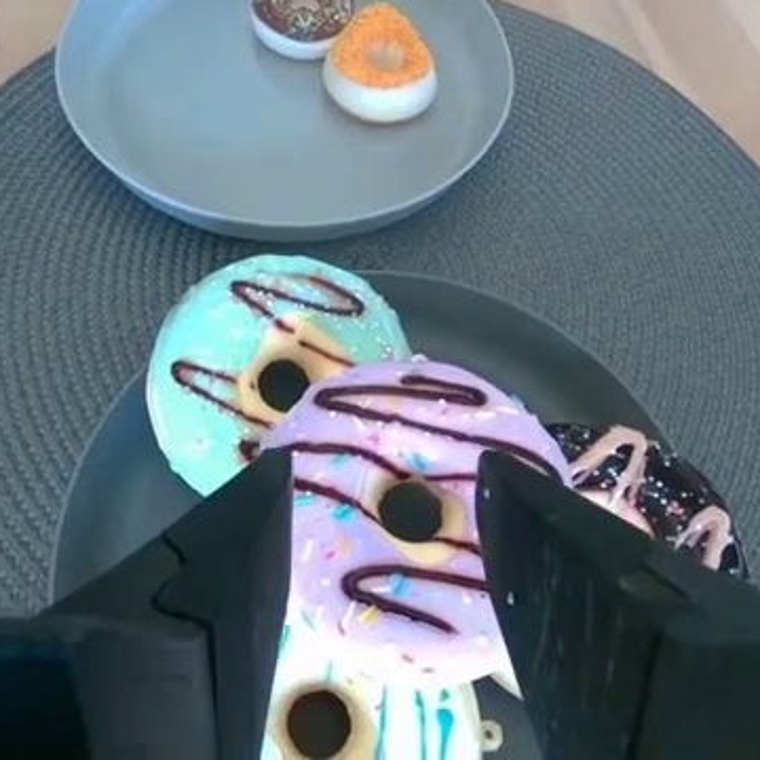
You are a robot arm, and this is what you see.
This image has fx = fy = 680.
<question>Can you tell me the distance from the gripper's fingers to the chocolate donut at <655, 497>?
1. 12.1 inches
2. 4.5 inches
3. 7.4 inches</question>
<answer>2</answer>
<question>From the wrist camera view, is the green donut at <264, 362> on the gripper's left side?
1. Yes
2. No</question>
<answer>1</answer>
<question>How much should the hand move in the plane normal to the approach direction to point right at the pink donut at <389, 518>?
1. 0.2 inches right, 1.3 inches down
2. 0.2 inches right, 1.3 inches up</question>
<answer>1</answer>
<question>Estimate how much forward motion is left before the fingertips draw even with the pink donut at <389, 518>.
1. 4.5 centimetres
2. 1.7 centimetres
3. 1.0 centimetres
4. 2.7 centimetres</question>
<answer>1</answer>
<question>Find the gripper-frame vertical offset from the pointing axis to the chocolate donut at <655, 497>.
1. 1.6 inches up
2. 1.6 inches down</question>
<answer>2</answer>
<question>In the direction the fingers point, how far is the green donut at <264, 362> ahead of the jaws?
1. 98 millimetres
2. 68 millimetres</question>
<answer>1</answer>
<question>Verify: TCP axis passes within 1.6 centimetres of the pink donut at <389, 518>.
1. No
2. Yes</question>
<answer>1</answer>
